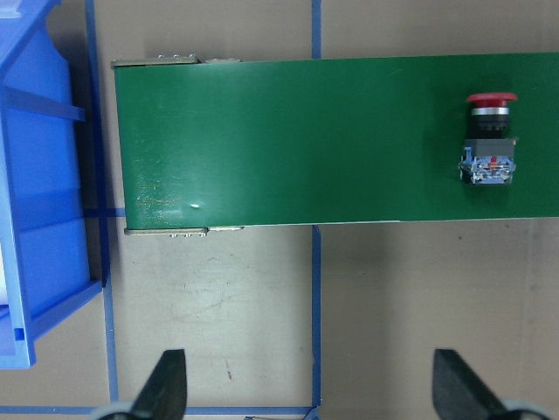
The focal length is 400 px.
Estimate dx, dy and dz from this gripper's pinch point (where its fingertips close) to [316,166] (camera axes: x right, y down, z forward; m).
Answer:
(0.020, -0.099, 0.217)

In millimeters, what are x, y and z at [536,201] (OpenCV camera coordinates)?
(238, -9, 377)

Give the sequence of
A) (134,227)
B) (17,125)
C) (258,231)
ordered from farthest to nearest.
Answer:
(258,231) → (134,227) → (17,125)

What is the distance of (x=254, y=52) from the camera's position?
432 mm

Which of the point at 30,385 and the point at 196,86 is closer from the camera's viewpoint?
the point at 196,86

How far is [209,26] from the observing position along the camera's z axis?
0.43 meters

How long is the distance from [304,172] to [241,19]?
185mm

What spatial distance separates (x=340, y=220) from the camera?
0.38 m

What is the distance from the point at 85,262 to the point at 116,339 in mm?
98

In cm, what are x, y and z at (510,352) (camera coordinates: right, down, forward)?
(26.6, 16.3, 47.0)

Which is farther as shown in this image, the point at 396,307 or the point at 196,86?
the point at 396,307

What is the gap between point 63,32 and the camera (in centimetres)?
43.2

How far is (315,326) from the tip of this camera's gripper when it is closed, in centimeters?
31.8

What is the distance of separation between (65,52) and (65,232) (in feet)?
0.64

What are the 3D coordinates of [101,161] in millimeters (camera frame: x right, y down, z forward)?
(-199, -56, 449)

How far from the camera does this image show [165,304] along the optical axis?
0.47 m

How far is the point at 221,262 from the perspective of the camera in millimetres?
461

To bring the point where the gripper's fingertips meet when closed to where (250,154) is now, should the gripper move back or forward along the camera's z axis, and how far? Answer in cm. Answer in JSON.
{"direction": "forward", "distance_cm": 21.7}

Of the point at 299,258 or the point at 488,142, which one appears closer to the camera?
the point at 488,142

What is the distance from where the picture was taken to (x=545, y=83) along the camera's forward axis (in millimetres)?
367

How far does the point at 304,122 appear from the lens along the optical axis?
1.225 ft

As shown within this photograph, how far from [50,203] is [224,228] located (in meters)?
0.17

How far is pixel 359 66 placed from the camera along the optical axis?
36.7cm

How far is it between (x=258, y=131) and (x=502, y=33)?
0.936ft

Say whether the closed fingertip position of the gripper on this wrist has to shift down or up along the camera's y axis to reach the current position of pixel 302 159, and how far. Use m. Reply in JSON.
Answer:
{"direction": "up", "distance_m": 0.106}

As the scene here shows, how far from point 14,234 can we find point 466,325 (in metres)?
0.46

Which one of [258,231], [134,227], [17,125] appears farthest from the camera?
[258,231]
